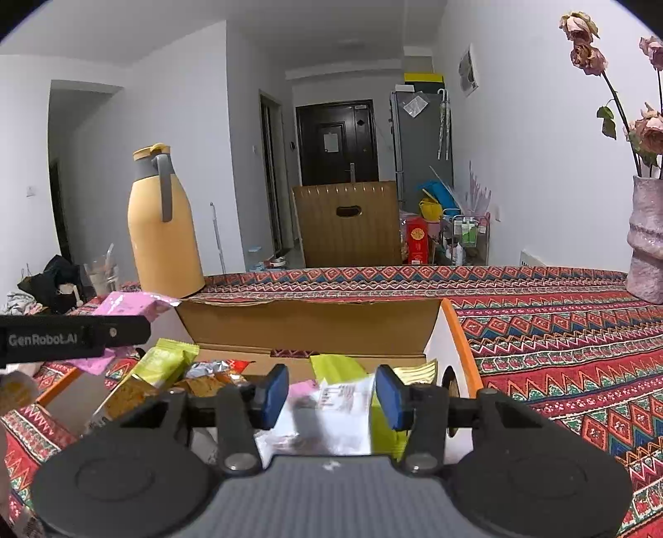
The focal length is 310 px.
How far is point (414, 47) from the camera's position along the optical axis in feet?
8.629

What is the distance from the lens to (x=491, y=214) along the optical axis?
1.720m

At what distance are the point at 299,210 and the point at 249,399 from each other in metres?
1.064

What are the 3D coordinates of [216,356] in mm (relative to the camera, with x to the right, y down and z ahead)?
(-139, 69, 350)

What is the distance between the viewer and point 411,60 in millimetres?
2755

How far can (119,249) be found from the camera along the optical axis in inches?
115.53

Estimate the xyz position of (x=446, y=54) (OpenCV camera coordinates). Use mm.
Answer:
(1044, -2239, 2002)

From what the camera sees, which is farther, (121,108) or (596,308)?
(121,108)

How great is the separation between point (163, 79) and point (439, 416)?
3512 millimetres

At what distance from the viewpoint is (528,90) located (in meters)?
0.920

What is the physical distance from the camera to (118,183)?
8.621ft

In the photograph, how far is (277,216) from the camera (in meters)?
3.633

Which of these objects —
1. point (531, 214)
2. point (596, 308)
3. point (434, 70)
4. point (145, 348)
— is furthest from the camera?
point (434, 70)

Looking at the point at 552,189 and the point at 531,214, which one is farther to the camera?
the point at 531,214

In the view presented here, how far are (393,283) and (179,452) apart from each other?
1.669 feet

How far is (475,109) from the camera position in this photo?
5.485 ft

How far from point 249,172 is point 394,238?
2.247m
